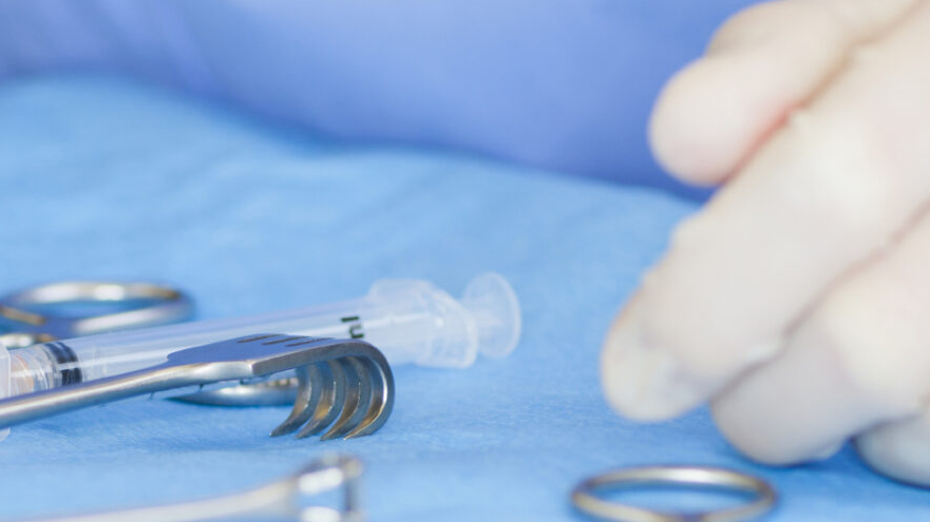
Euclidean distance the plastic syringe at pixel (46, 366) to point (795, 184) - 12 cm.
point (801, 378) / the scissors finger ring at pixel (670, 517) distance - 3 cm.
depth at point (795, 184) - 40 cm.
